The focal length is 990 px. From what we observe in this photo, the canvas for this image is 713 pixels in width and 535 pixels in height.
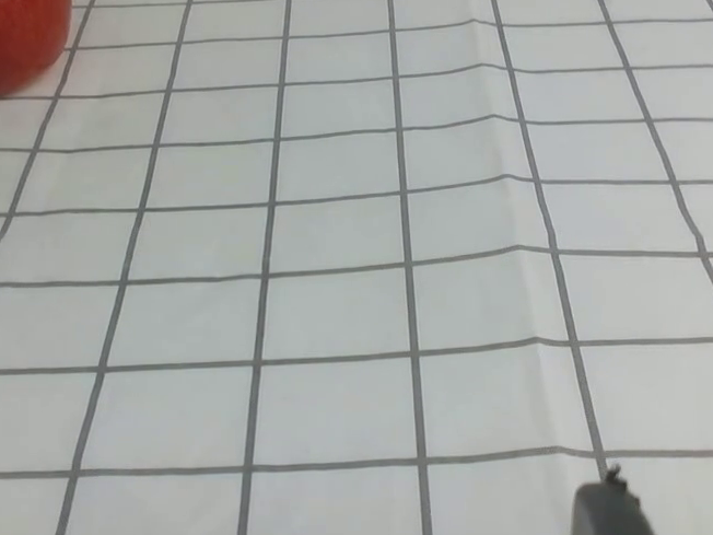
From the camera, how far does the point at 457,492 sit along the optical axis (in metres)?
0.247

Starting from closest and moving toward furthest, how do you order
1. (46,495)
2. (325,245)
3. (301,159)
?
(46,495)
(325,245)
(301,159)

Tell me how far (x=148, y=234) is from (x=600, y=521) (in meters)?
0.255

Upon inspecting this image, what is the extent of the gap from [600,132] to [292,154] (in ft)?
0.361

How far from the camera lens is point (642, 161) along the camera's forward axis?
343 millimetres

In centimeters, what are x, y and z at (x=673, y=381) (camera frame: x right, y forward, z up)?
(8.5, 27.0, -3.1)

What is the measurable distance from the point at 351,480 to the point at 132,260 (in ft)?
0.380

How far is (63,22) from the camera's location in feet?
1.334

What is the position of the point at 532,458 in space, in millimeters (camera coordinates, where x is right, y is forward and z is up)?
(45, 253, -49)

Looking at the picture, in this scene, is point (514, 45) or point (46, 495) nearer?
point (46, 495)

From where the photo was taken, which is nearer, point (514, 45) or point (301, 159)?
point (301, 159)

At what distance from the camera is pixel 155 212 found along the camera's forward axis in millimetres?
341

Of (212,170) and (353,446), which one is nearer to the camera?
(353,446)

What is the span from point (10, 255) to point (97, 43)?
0.140 m

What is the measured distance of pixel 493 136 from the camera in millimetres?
360

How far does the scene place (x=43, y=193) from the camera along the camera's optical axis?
0.355 metres

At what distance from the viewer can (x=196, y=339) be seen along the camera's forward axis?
294 mm

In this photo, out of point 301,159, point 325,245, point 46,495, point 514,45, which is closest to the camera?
point 46,495

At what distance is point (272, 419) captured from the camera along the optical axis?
0.269 m

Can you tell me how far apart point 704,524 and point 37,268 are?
0.215m

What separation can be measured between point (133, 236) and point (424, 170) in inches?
4.04

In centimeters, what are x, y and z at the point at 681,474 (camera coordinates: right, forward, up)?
(8.1, 24.7, -5.1)

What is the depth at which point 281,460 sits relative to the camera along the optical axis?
25.9 centimetres
